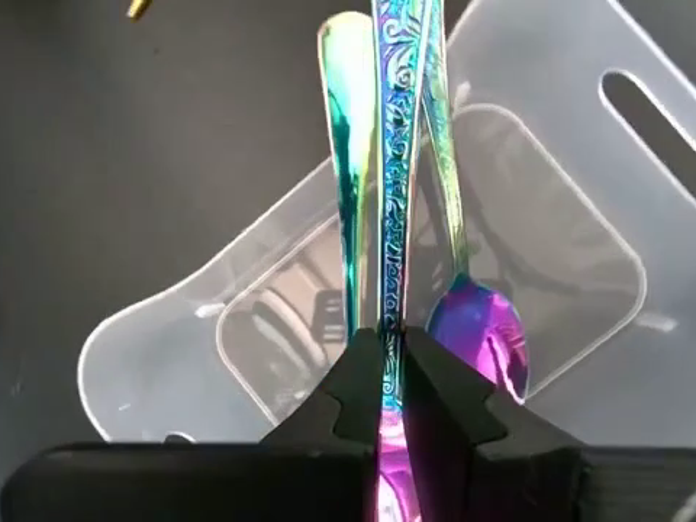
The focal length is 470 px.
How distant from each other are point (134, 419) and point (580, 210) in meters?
0.232

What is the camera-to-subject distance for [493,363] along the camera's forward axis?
175 mm

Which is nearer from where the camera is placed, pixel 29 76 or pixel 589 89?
pixel 589 89

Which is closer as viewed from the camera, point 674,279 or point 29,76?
point 674,279

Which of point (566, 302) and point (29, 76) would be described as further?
point (29, 76)

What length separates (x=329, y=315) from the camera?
8.61 inches

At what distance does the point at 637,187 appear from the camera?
0.672 ft

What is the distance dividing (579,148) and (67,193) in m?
0.244

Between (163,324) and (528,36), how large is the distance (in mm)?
215

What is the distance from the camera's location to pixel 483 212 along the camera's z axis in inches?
8.34

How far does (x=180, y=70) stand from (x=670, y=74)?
22.2 centimetres

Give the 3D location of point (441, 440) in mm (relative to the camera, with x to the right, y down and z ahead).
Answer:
(14, 27, 70)

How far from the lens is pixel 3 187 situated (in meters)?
0.235

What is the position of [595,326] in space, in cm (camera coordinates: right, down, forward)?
(10.9, 2.9, 20.6)

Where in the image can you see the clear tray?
(537, 254)

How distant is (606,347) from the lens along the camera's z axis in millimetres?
205

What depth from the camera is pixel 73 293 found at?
232mm

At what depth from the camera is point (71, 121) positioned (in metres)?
0.231
